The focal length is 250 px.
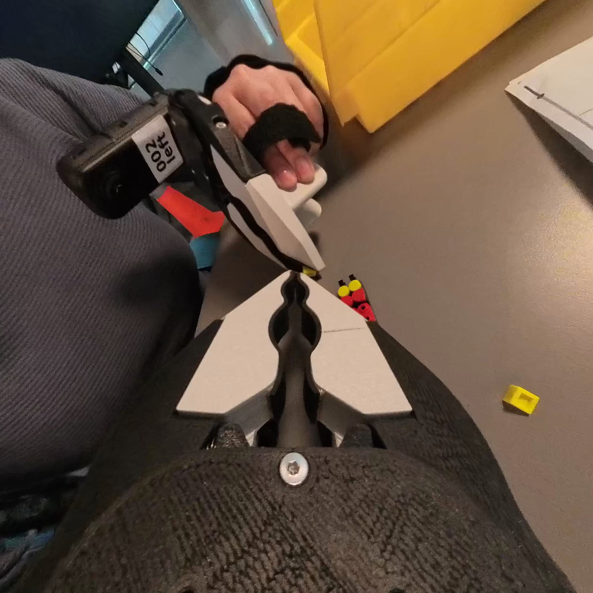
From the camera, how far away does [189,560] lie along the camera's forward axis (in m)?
0.04

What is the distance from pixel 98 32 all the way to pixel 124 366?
1.52 m

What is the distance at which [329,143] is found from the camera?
258mm

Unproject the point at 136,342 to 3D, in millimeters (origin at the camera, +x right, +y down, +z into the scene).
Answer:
(-165, 47, 256)

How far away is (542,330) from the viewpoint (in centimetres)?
11.0

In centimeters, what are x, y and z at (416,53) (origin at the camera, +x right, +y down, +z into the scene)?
(8.6, -17.4, 17.8)

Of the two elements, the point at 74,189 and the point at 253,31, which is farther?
the point at 253,31

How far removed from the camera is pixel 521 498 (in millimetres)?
95

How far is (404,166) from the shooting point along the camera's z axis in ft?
0.62

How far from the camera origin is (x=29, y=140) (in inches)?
9.06

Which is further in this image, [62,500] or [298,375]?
[62,500]

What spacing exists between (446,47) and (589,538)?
28.0 centimetres

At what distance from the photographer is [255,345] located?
0.09 metres

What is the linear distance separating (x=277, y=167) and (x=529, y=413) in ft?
0.57

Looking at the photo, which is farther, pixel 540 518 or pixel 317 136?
pixel 317 136

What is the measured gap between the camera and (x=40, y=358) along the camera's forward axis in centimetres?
20.1

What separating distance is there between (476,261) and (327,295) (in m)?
0.09

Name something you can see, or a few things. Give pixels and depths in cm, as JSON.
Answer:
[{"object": "brown table", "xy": [449, 256], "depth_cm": 14.5}, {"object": "loose yellow brick", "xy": [521, 399], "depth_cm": 10.4}]
